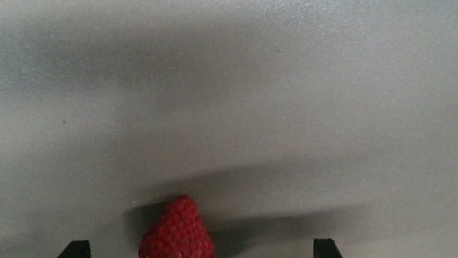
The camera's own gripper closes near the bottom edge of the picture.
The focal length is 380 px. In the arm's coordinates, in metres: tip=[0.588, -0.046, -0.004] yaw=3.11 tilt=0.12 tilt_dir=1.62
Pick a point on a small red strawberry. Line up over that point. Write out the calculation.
Small red strawberry: pixel (177, 248)
Spot straight below the gripper: (203, 245)
Gap right in the picture ≈ -0.009 m
Gap up in the picture ≈ 0.011 m
Picture right, in the arm's axes = (cos(yaw), sin(yaw)) = (cos(3.11), sin(3.11)) = (-1.000, 0.032)
Picture up, in the arm's axes = (-sin(yaw), cos(yaw)) = (-0.032, -1.000)
Move = gap right * picture right + gap up * picture up = -0.009 * (-1.000, 0.032) + 0.011 * (-0.032, -1.000) = (0.009, -0.011) m
Goal = tip + move = (0.588, -0.046) + (0.009, -0.011) = (0.597, -0.057) m
Distance to move = sqrt(0.009^2 + (-0.011)^2) = 0.014 m
Lined up to begin with (within 0.02 m)? 0.014 < 0.02, so yes
